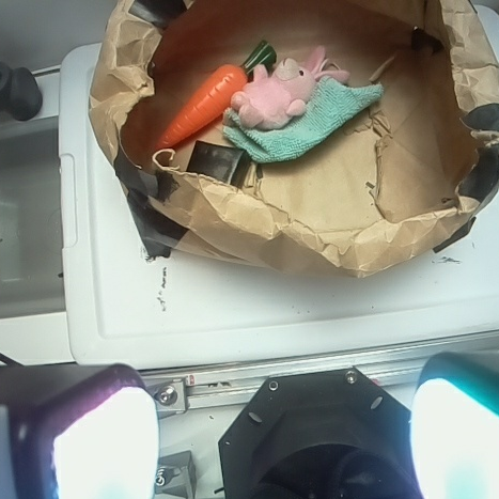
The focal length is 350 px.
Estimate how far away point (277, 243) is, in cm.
18.5
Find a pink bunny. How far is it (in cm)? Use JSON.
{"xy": [268, 100], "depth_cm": 27.3}
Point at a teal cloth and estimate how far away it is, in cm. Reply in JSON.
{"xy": [336, 102], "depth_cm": 26.9}
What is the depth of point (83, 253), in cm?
29.8
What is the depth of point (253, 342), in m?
0.29
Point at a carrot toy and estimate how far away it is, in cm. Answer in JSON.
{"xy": [209, 100], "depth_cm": 28.2}
